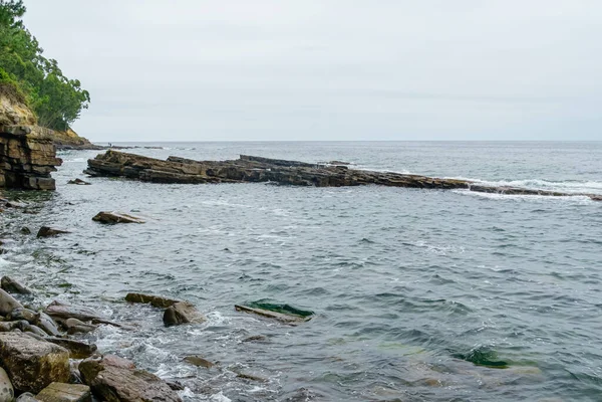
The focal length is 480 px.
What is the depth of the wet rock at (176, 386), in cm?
977.3
